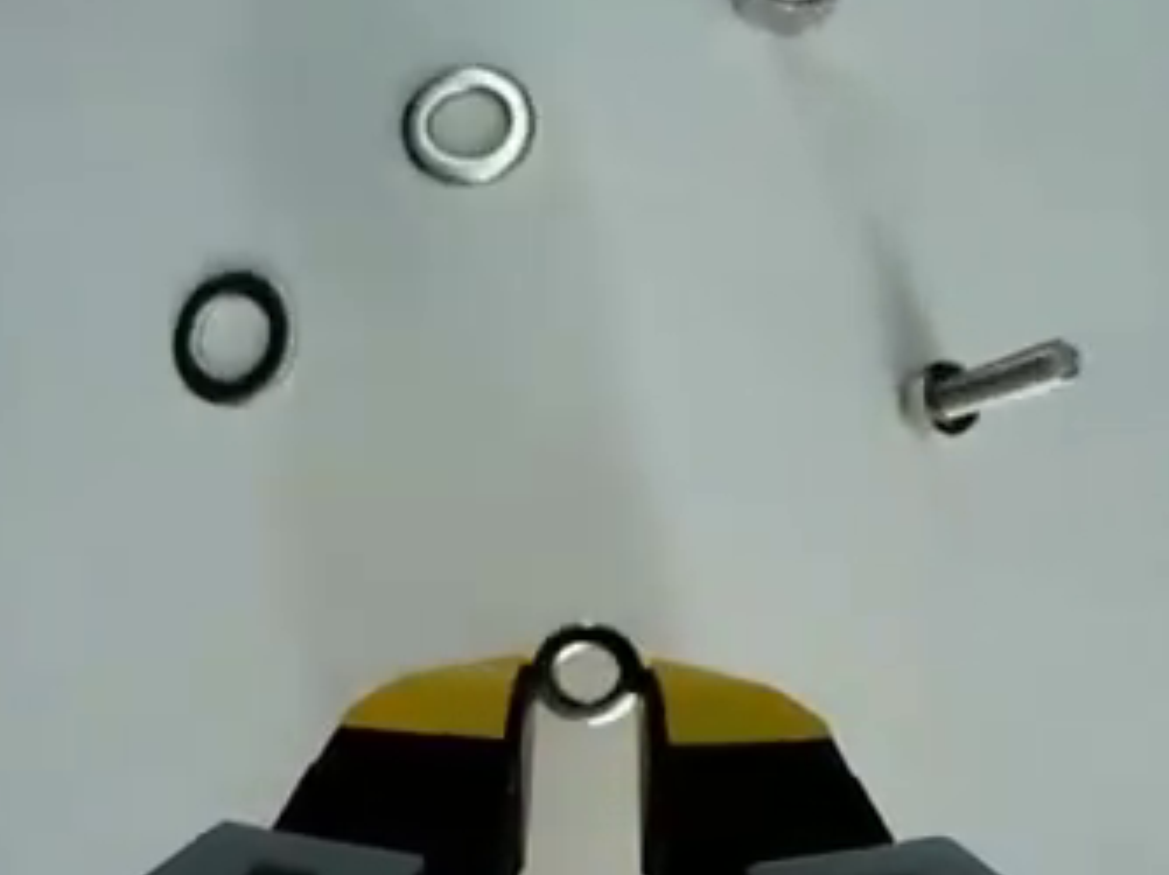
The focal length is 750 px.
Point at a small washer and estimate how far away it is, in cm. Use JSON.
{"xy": [474, 82], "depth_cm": 19.1}
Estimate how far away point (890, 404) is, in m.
0.175
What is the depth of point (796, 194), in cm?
18.7
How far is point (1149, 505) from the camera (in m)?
0.169
